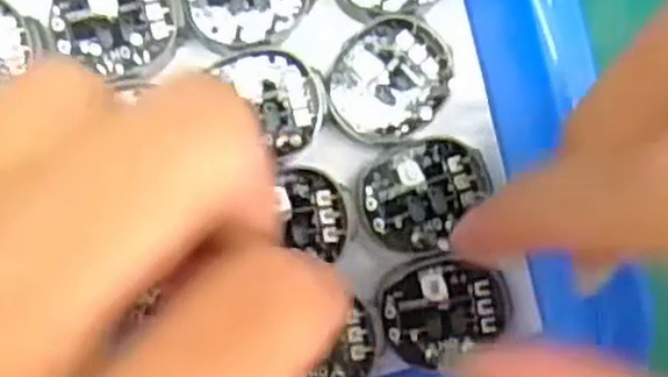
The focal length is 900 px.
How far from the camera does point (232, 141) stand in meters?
0.11

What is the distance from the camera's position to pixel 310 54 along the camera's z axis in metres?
0.20

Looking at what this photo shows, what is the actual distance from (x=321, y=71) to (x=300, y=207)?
0.03 metres

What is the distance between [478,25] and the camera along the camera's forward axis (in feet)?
0.71

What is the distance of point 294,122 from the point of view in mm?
202

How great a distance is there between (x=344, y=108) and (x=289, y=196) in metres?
0.02

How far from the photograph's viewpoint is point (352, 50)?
20.4cm

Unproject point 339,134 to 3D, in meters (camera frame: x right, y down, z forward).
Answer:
(0.001, -0.012, 0.209)

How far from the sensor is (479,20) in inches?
8.53

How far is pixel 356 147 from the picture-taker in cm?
21.0

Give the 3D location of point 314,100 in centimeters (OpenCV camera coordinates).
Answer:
(-0.5, -1.9, 20.3)

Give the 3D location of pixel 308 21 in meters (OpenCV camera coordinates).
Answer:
(-0.006, -0.037, 0.203)

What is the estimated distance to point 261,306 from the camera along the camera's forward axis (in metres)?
0.11

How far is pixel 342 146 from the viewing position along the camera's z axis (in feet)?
0.69
